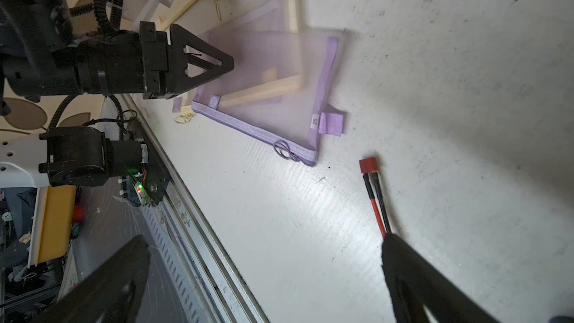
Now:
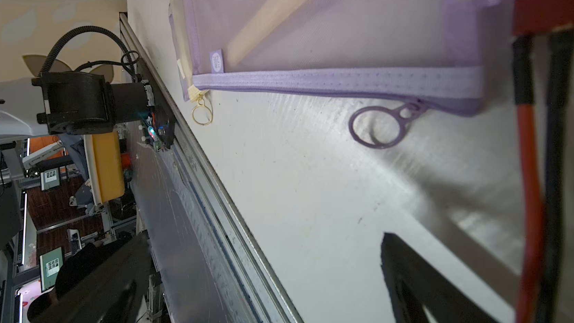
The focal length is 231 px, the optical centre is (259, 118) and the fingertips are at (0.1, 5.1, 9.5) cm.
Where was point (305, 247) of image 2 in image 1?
[293, 285]
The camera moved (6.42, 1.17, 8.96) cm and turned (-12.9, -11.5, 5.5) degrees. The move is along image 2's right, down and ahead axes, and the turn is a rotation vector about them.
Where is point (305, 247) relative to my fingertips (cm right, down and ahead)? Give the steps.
Same point in image 1: (293, 285)
Lens distortion: small
Without the rotation = (293, 285) rotated by (12.9, 11.5, -5.5) degrees = (348, 217)
Parallax in x = 348 - 305 = 43 px
Pixels from centre = 348 - 259 = 89 px
Depth = (focal length · move right - pixels from centre · move ahead) / parallax = (231 · 6.42 - 89 · 8.96) / 43 = (1483.02 - 797.44) / 43 = 685.58 / 43 = 15.9 cm
Right of the camera ≈ 3.2 cm
Down from the camera ≈ 8.3 cm
Offset = (right, down, depth) - fingertips = (3.2, 8.3, 15.9) - (0.1, 5.1, 9.5) = (3.1, 3.2, 6.4) cm
Would closing now pinch that exact spot? no
